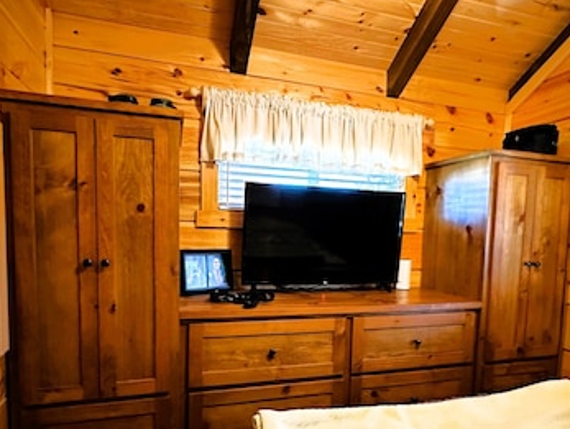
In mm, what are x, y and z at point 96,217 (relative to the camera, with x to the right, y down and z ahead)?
(-714, 28, 1725)

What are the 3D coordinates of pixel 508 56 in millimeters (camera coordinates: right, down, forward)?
(1434, -983, 2756)

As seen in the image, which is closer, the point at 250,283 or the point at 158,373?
the point at 158,373

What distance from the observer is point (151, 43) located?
2491 mm

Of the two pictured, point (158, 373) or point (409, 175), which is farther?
point (409, 175)

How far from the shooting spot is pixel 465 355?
2.23 metres

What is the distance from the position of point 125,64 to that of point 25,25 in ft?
1.64

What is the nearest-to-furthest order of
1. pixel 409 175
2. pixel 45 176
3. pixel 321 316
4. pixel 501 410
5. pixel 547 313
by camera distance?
pixel 501 410
pixel 45 176
pixel 321 316
pixel 547 313
pixel 409 175

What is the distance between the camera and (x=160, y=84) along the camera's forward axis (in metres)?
2.49

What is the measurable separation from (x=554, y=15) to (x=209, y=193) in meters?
2.24

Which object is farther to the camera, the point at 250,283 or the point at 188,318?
the point at 250,283

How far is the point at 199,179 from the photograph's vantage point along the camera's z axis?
2.52 metres

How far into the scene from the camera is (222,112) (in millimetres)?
2509

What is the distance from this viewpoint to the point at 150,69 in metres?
2.49

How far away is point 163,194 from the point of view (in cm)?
179

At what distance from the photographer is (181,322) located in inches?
72.0

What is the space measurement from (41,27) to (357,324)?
209 centimetres

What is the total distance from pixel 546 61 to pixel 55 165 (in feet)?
9.22

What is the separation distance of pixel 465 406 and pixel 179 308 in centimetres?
120

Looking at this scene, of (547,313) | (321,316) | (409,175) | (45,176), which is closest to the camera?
(45,176)

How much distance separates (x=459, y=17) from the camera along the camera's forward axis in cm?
248

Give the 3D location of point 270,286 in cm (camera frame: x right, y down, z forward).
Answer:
(-8, 43, 245)

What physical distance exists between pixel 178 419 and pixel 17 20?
5.76 feet
